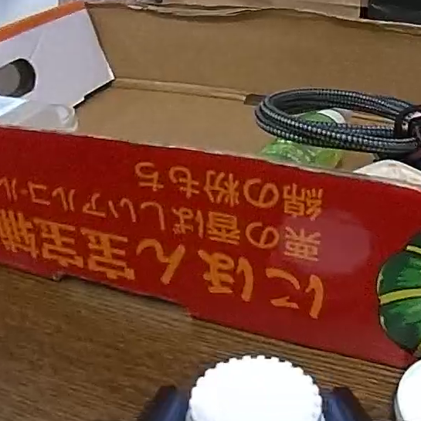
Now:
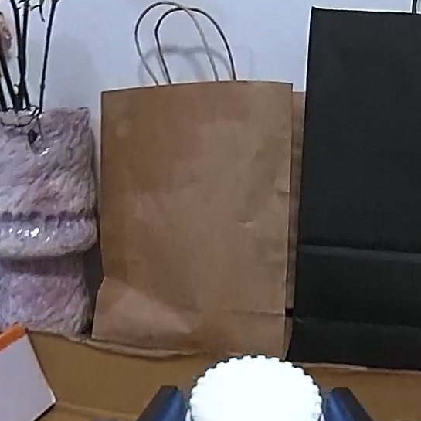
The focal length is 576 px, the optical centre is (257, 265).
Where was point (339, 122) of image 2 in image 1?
out of view
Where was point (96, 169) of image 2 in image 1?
out of view
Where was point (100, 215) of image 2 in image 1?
out of view
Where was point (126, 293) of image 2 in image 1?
out of view
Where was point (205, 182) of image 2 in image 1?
out of view
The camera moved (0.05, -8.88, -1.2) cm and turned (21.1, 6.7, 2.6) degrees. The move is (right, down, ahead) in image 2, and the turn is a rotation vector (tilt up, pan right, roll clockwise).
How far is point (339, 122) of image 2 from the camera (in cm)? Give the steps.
Match in image 1: out of view, so can't triangulate
Estimated depth ≈ 45.1 cm
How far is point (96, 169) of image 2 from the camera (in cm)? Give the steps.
Match in image 1: out of view, so can't triangulate
Estimated depth ≈ 58.9 cm
